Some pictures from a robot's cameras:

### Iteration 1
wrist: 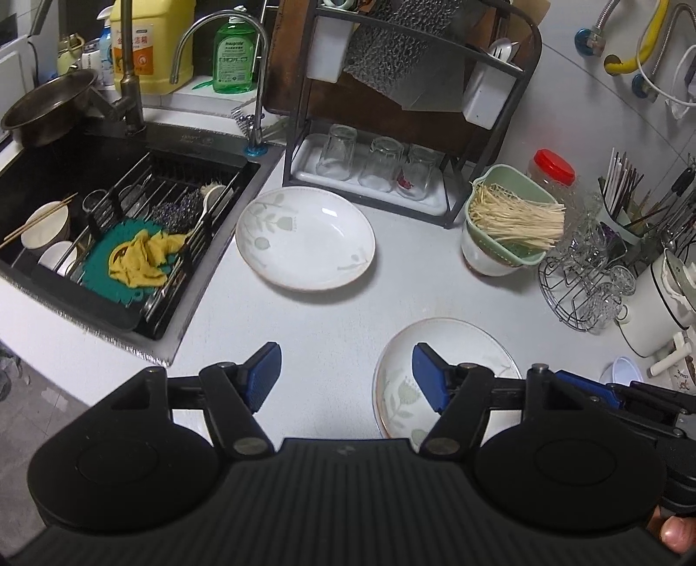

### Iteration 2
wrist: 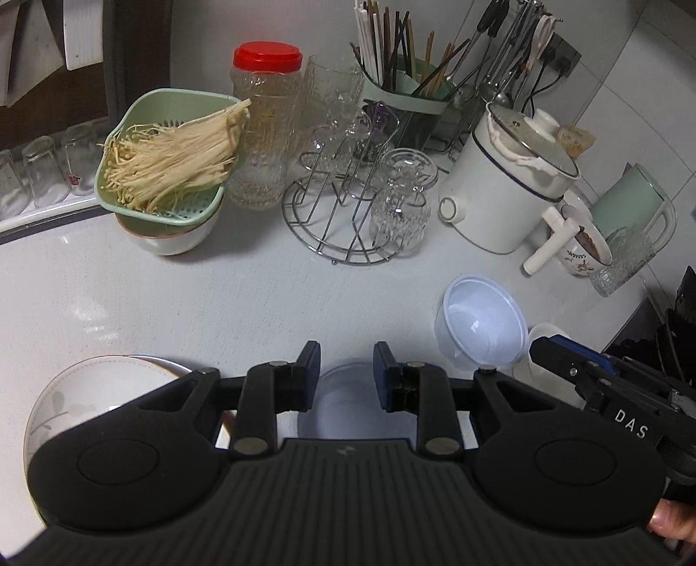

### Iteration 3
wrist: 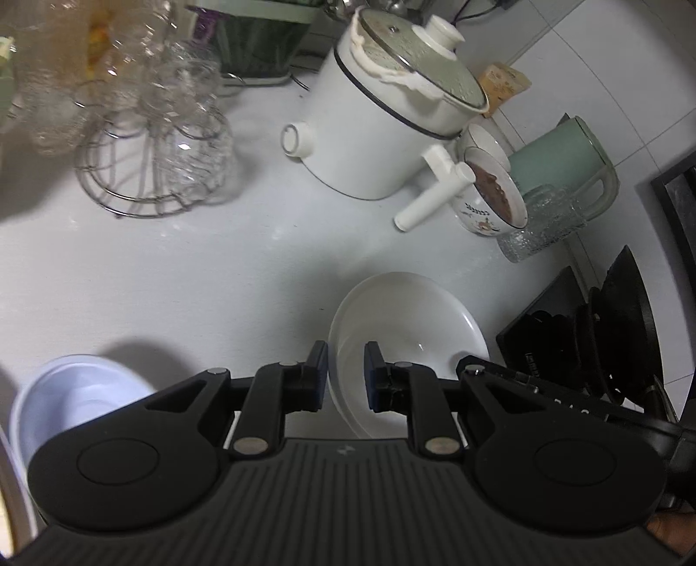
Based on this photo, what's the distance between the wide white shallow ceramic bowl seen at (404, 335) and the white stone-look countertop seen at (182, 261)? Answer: about 19.3 cm
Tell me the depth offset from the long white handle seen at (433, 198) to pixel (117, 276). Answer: about -10.8 cm
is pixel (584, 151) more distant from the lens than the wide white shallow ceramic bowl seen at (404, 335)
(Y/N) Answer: Y
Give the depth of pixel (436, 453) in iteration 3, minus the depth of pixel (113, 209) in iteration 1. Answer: -41.5 cm
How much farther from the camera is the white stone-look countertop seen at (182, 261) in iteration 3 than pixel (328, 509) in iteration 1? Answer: 21.5 cm
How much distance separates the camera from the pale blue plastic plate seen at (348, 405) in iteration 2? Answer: about 28.4 cm
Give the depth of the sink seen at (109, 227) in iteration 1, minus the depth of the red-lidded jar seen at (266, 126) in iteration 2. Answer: 16.8 cm
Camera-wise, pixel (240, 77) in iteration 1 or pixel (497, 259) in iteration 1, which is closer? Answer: pixel (497, 259) in iteration 1
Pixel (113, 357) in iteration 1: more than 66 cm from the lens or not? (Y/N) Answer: N
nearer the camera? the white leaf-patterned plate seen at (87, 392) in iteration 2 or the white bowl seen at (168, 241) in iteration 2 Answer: the white leaf-patterned plate
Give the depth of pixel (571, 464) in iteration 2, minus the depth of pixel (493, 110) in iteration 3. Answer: -74.4 cm
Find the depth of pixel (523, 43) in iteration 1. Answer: about 30.5 cm
